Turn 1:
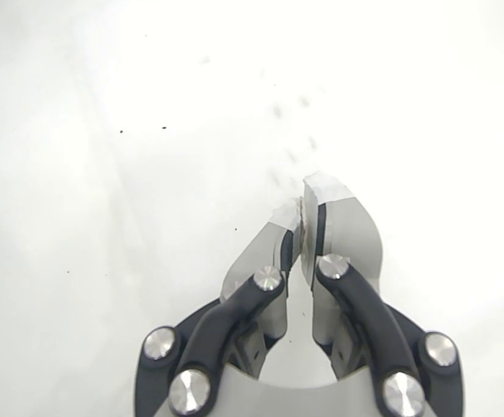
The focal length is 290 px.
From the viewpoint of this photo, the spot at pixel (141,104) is 0.206 m away.
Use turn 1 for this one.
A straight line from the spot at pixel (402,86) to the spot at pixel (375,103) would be 0.028 m long.
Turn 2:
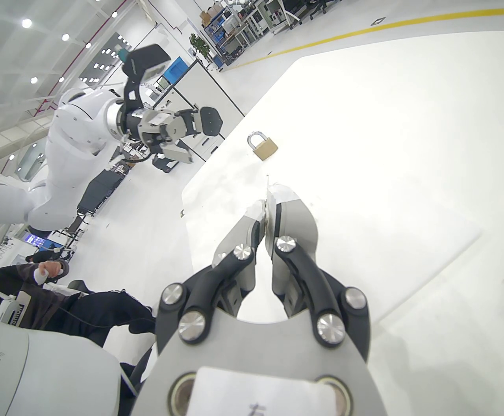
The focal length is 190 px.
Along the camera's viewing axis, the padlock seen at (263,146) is 0.391 m out.
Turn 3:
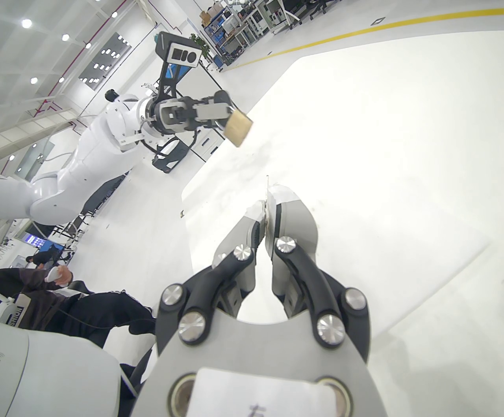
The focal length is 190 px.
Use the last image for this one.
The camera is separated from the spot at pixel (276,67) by 3.344 m.
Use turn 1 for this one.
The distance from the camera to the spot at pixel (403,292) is 0.157 m.
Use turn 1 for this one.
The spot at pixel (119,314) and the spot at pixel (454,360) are 0.163 m apart.
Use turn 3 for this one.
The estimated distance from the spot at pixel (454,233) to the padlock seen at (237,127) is 0.270 m.
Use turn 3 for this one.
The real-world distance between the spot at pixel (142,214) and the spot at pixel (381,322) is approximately 4.306 m.
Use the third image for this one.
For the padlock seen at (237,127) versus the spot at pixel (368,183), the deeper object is the padlock seen at (237,127).
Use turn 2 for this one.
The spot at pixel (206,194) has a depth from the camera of 0.515 m.
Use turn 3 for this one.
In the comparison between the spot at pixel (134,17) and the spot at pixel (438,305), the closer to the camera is the spot at pixel (438,305).
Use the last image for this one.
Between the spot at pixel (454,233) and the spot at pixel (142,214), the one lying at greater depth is the spot at pixel (142,214).
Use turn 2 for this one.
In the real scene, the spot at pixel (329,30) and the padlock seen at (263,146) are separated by 3.634 m, point to point.
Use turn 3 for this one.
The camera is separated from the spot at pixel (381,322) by 0.147 m.
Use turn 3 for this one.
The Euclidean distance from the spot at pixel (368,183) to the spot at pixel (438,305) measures 0.135 m.
